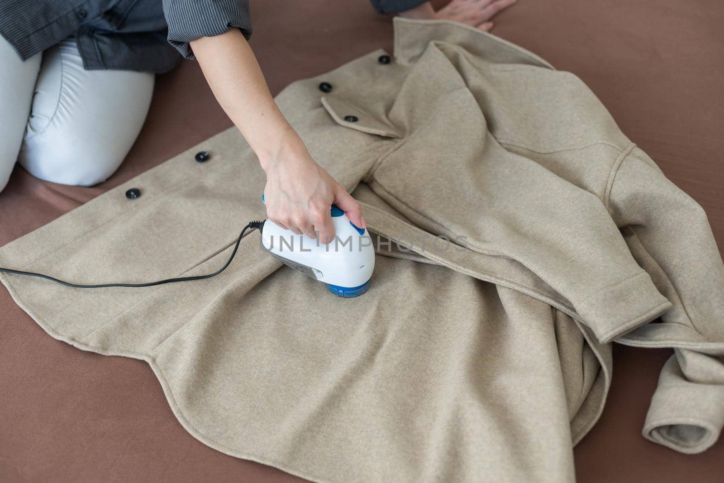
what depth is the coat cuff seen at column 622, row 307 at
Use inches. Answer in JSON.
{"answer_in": 42.1}
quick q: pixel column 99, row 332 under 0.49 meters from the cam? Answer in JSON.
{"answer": false}
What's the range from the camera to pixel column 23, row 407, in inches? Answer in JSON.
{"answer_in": 44.9}
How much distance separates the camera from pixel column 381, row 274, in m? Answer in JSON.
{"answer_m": 1.249}
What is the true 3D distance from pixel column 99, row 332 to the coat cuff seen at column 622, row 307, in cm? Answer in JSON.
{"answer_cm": 71.9}
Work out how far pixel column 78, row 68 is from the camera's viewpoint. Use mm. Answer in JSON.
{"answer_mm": 1491}
